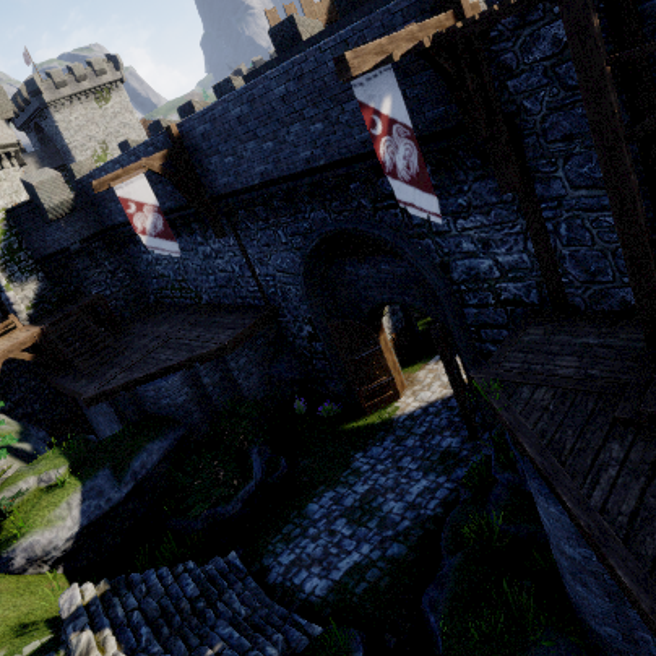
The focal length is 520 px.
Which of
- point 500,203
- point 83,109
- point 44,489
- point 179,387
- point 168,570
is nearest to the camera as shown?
point 500,203

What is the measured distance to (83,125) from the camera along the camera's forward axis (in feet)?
173

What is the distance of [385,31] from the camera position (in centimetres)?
980

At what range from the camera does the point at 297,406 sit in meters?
18.3

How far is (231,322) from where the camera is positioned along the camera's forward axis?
18449mm

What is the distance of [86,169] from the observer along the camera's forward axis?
87.2 ft

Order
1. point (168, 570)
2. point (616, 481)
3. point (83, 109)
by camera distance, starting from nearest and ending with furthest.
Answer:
point (616, 481), point (168, 570), point (83, 109)

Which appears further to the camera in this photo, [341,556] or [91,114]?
[91,114]

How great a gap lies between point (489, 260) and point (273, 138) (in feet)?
20.2

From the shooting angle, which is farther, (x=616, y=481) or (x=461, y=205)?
(x=461, y=205)

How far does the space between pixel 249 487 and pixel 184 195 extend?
357 inches

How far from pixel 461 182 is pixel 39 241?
1907 centimetres

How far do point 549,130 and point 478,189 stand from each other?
1.86 m

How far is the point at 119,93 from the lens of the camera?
5527cm

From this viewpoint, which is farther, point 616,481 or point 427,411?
point 427,411

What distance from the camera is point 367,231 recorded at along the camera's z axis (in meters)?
13.4

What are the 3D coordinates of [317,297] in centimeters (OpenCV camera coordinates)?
(-41, -104, 1671)

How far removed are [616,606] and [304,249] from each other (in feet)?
34.2

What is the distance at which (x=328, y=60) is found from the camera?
35.8 ft

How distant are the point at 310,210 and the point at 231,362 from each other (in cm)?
612

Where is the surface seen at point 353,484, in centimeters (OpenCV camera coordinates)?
(56, 412, 1497)

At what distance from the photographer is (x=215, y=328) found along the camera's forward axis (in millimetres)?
18472

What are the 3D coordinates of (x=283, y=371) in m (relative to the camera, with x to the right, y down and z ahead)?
(-1.68, 1.43, 18.76)
